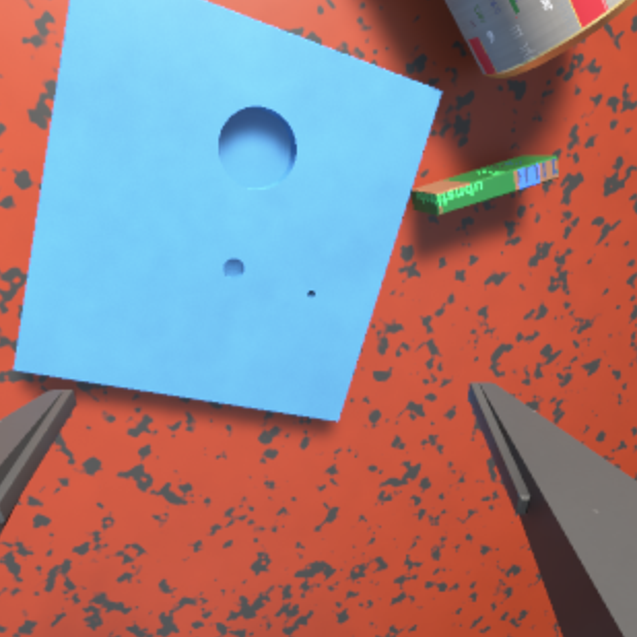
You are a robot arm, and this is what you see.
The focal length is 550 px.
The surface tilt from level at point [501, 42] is 72 deg.
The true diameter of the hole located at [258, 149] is 36 millimeters.
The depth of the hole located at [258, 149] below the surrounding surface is 13 millimeters.
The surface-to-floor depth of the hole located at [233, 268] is 6 millimeters.
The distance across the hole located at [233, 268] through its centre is 10 millimeters.
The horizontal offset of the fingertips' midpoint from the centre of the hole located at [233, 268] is 9 millimeters.
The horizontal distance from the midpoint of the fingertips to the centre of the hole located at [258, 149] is 54 millimeters.
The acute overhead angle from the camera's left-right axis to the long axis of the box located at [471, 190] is 15 deg.
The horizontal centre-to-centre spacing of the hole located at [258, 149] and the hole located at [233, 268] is 56 millimeters.
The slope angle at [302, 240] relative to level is 0 deg.
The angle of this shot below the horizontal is 68 deg.
